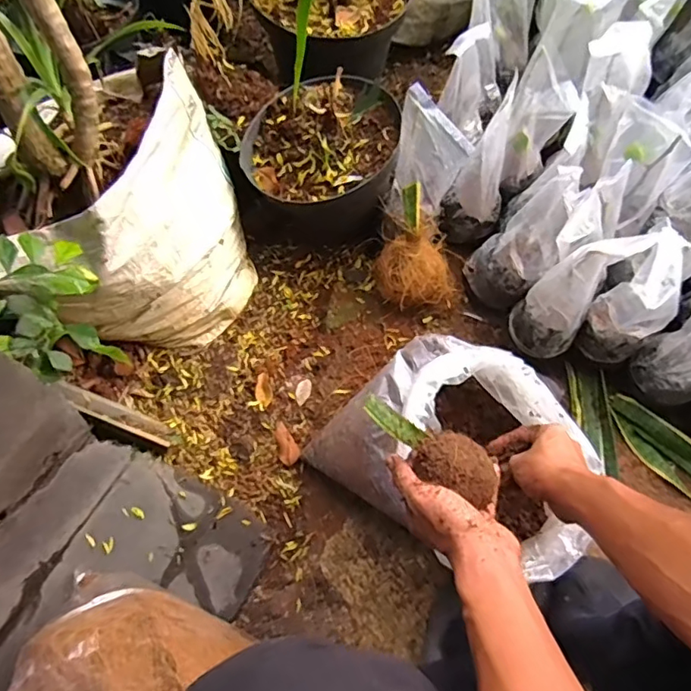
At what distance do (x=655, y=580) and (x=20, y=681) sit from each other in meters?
0.523

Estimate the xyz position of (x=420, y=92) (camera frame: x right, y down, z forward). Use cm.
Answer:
(9.4, -31.8, 68.0)

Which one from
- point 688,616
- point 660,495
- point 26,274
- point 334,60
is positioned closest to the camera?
point 688,616

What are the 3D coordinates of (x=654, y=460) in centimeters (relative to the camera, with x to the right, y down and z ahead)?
(41.9, 15.5, 72.5)

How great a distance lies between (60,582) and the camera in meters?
0.618

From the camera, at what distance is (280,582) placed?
0.681 metres

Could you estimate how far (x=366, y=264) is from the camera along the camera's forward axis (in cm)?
85.8

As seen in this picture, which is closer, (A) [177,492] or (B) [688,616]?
(B) [688,616]

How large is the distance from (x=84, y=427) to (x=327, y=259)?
43.5 centimetres

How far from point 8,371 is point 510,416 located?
1.807 ft

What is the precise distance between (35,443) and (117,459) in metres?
0.109

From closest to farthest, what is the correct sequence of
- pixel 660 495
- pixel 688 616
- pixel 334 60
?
1. pixel 688 616
2. pixel 660 495
3. pixel 334 60

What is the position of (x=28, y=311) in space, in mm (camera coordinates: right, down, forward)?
(-352, -38, 597)

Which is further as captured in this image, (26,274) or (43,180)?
(43,180)

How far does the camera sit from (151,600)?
0.568 metres

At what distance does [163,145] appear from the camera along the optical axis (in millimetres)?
664

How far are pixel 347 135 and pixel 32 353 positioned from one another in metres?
0.516

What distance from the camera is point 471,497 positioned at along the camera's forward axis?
46.1 cm

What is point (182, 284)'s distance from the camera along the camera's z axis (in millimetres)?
733

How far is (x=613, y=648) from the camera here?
1.643ft

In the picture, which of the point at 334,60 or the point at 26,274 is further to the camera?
the point at 334,60

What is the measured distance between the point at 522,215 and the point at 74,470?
680 mm

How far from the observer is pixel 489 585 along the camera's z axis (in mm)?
383
